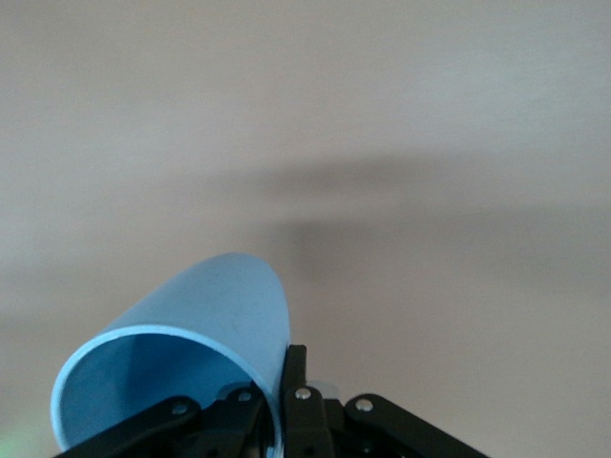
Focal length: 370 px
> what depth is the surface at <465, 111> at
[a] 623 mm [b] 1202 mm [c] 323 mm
[c]
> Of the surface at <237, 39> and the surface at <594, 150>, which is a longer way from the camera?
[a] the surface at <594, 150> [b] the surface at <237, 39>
[b]
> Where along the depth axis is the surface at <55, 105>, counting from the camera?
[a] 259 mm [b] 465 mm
[b]
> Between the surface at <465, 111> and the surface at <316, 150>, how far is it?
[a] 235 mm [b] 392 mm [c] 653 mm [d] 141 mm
[d]
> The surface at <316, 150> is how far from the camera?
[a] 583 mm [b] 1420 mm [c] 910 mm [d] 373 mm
[d]
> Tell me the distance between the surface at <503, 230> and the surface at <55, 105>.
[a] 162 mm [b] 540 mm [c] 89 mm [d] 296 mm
[b]
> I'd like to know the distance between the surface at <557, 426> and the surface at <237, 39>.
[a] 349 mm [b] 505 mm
[b]
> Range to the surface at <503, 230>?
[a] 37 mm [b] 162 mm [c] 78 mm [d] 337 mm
[d]
